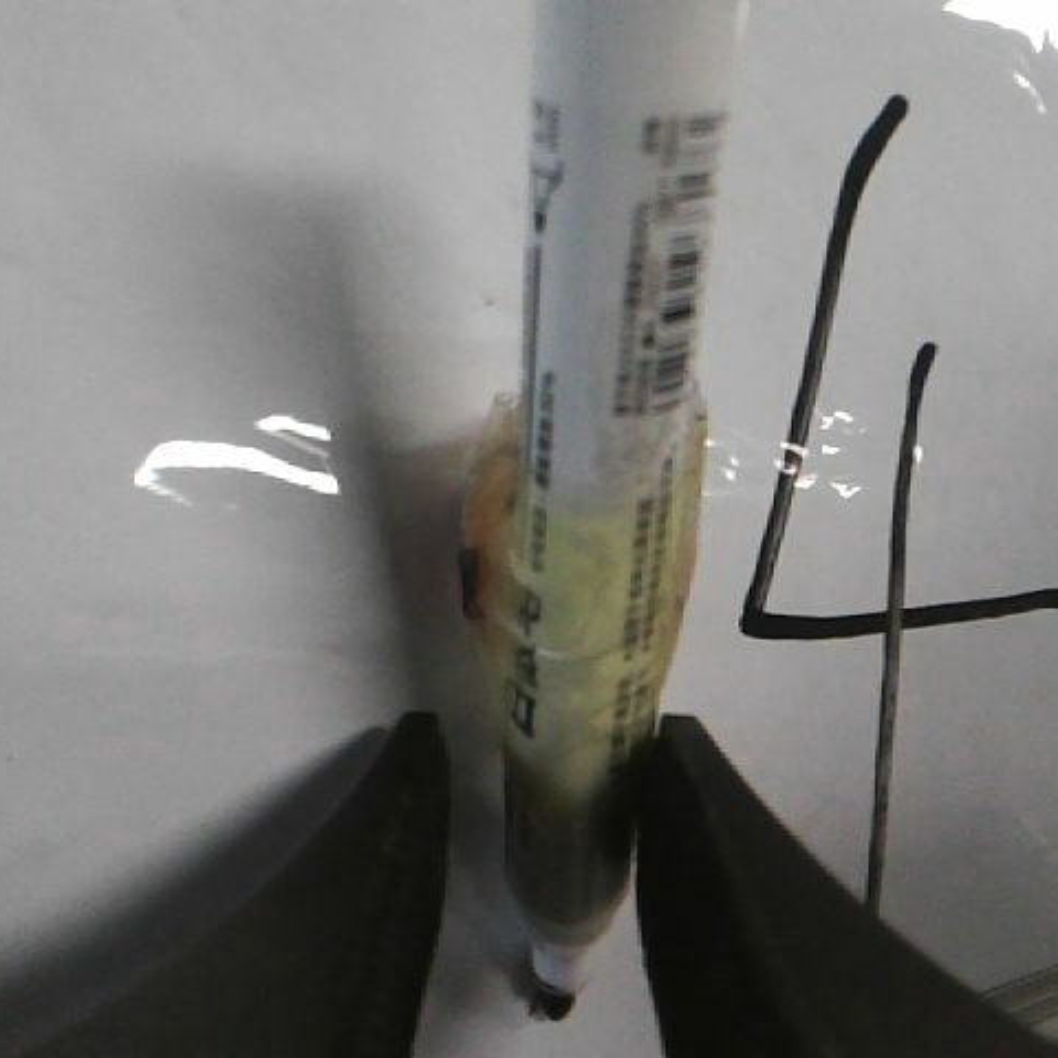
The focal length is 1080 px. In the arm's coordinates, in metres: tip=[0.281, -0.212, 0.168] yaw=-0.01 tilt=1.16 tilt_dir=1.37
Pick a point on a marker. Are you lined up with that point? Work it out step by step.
Marker: at (609, 441)
Going straight down, the gripper lands at: (550, 794)
Gap right in the image ≈ -0.016 m, ignoring height (the point only appears right of the landing spot because of the viewpoint)
Gap up in the image ≈ 0.007 m
Image right, in the arm's axes = (cos(yaw), sin(yaw)) = (cos(-0.01), sin(-0.01)) = (1.000, -0.010)
Image up, in the arm's axes = (-sin(yaw), cos(yaw)) = (0.010, 1.000)
Move = gap right × image right + gap up × image up = -0.016 × (1.000, -0.010) + 0.007 × (0.010, 1.000) = (-0.016, 0.007) m
Goal = tip + move = (0.281, -0.212) + (-0.016, 0.007) = (0.265, -0.205) m
Distance to move = √((-0.016)² + 0.007²) = 0.017 m
Lined up (within 0.02 m)? 0.017 < 0.02, so yes
